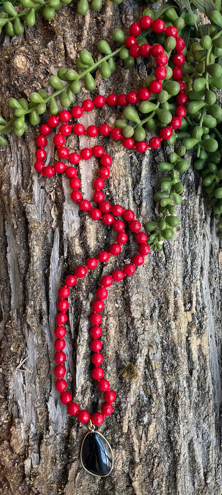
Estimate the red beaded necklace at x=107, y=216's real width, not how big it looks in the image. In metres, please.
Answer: 0.083 metres
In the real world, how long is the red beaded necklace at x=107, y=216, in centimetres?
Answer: 28.7 centimetres
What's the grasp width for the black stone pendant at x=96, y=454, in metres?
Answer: 0.019 metres
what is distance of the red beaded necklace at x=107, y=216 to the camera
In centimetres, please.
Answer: 29.3 centimetres
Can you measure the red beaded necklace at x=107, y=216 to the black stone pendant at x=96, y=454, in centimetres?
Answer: 14.7 centimetres
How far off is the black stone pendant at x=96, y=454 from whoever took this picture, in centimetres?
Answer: 27.8 centimetres
